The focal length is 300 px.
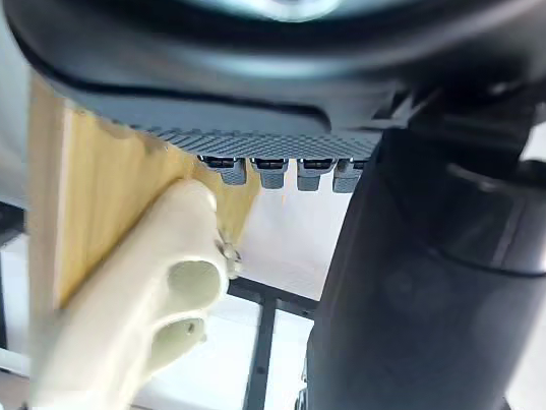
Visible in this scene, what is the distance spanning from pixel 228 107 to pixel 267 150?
2.7 cm

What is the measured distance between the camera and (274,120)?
6.6 centimetres

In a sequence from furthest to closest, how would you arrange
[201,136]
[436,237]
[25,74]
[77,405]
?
[25,74]
[77,405]
[201,136]
[436,237]

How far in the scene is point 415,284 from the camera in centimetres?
4.8

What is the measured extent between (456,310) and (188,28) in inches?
2.43

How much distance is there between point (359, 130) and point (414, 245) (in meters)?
0.029

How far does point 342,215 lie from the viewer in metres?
0.471

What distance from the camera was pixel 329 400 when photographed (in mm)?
60

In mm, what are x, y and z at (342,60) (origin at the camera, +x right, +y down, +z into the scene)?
(11, -23, 50)

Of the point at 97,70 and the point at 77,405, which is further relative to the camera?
the point at 77,405

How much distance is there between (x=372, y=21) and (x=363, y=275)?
4.1 cm

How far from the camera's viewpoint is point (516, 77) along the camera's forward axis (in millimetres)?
47

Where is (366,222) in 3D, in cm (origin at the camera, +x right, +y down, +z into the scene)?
(1.7, 0.3, 5.5)

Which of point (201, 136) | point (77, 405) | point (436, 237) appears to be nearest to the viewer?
point (436, 237)

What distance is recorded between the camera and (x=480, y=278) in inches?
1.72

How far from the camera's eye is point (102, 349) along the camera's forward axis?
17.3cm

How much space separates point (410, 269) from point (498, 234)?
0.53 inches

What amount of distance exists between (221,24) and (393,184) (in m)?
0.038

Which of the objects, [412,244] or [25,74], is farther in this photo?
[25,74]

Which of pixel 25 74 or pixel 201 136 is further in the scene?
pixel 25 74

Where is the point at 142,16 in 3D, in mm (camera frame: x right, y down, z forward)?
(-20, -29, 50)

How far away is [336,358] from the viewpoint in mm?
59

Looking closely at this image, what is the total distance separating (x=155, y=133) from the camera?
0.255ft
